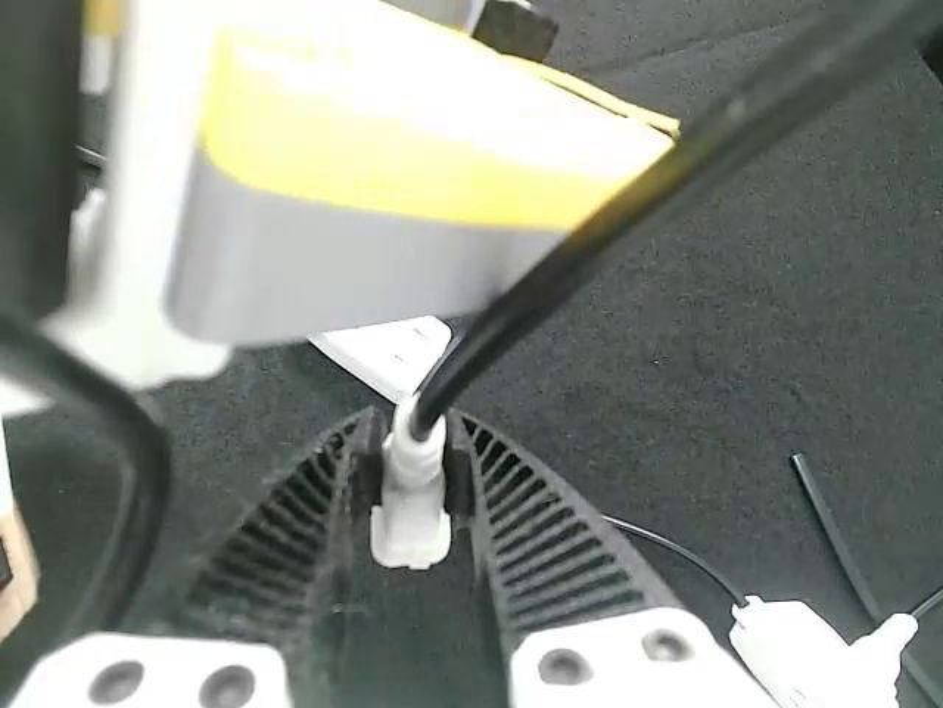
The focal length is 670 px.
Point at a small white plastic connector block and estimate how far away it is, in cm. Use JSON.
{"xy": [793, 652], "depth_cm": 22.0}
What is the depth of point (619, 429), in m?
0.260
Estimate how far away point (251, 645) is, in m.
0.078
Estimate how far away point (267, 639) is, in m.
0.080
